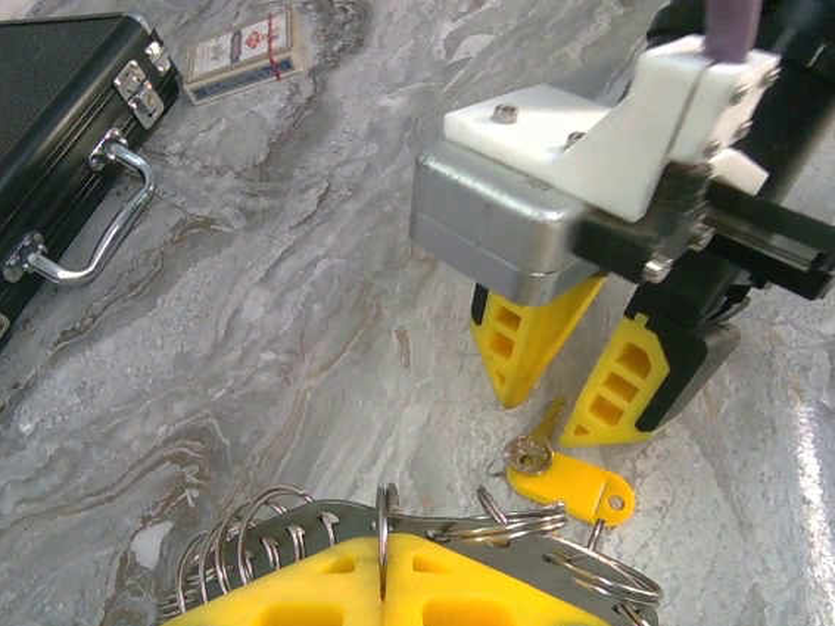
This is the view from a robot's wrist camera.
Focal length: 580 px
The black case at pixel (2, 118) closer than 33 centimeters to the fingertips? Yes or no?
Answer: no
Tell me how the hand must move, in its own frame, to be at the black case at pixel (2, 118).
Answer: left 24.6 centimeters, up 5.0 centimeters and forward 33.1 centimeters
